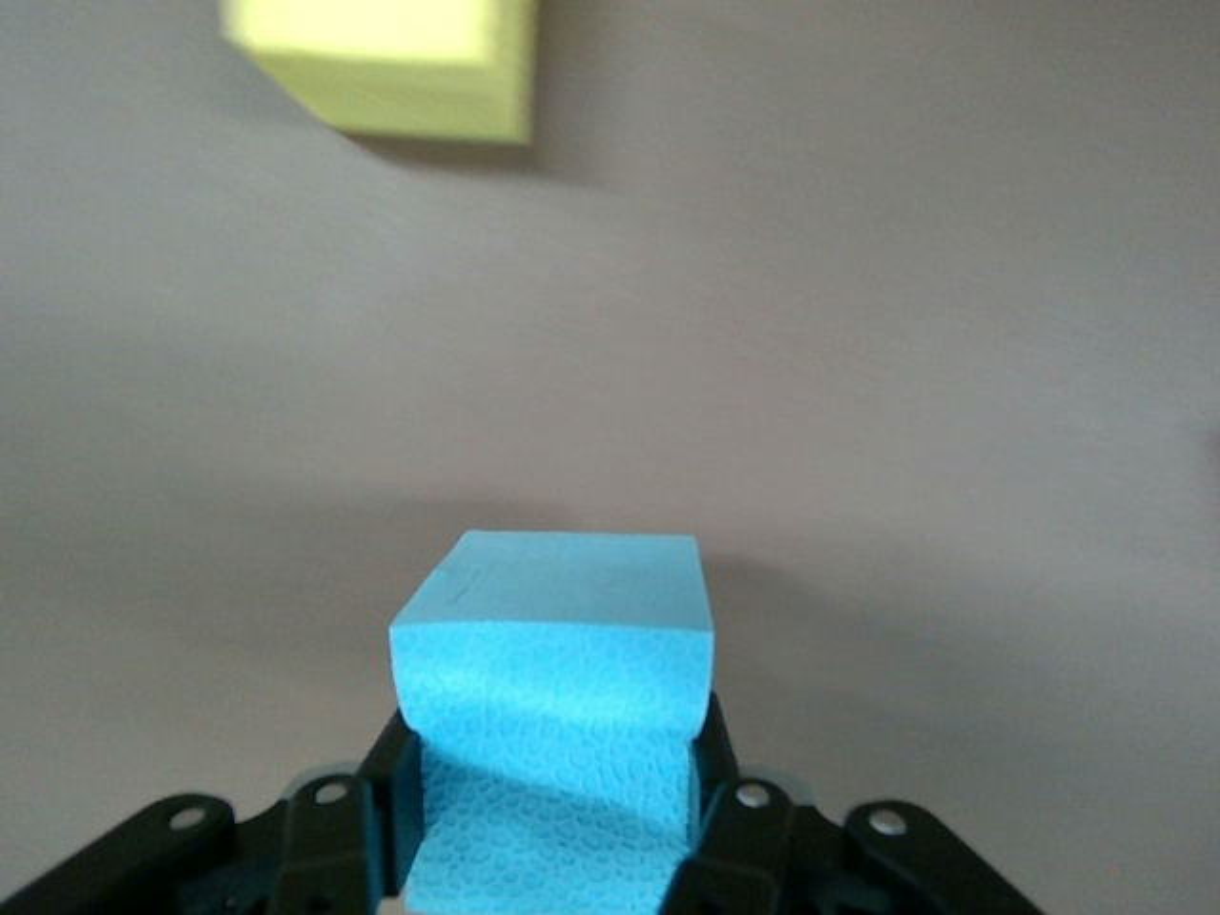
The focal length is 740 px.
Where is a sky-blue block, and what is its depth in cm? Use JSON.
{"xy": [553, 652], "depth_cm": 13.5}
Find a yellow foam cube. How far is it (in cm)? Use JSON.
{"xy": [387, 67], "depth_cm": 19.4}
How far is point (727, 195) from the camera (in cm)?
23.6
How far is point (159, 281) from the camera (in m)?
0.244
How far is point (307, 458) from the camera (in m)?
0.248
